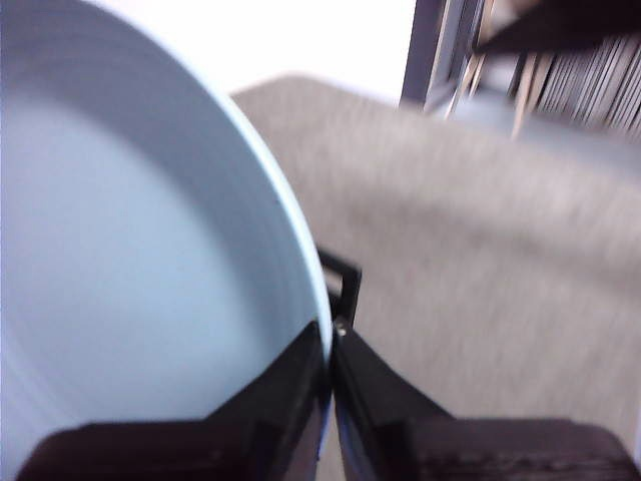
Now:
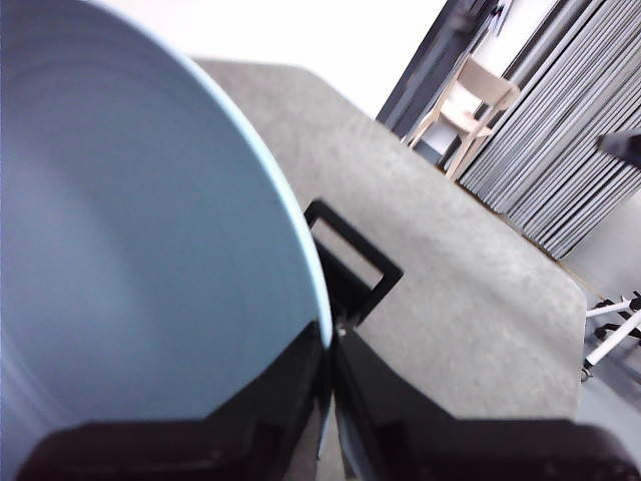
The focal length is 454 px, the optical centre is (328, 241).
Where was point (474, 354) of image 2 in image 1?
[495, 324]
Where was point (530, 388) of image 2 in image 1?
[575, 344]
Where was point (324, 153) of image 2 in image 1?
[311, 156]
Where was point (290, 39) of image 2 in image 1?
[265, 51]
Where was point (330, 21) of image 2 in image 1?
[300, 16]
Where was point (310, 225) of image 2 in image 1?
hidden
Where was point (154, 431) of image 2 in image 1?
on the gripper
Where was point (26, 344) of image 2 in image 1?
out of view
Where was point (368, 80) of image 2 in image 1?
[373, 53]
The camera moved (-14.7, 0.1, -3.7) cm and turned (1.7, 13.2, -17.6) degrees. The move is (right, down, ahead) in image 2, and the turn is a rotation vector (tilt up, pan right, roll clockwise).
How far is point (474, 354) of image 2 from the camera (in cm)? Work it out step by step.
Same point in image 1: (495, 324)
Lens distortion: small
With the camera's turn undone = (495, 324) rotated by (-1.7, -13.2, 17.6) degrees = (353, 363)
Parallax in x = 353 - 474 = -121 px
Pixels from centre = 353 - 328 = 25 px
Depth = (focal length · move right - pixels from centre · move ahead) / parallax = (454 · (-14.7) - 25 · (-3.7)) / (-121) = (-6673.8 - (-92.5)) / (-121) = -6581.3 / (-121) = 54.4 cm
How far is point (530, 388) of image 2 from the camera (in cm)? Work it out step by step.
Same point in image 1: (575, 344)
Lens distortion: small
With the camera's turn undone = (575, 344) rotated by (-1.7, -13.2, 17.6) degrees = (416, 399)
Parallax in x = 416 - 530 = -114 px
Pixels from centre = 416 - 328 = 88 px
Depth = (focal length · move right - pixels from centre · move ahead) / parallax = (454 · (-14.7) - 88 · (-3.7)) / (-114) = (-6673.8 - (-325.6)) / (-114) = -6348.2 / (-114) = 55.7 cm
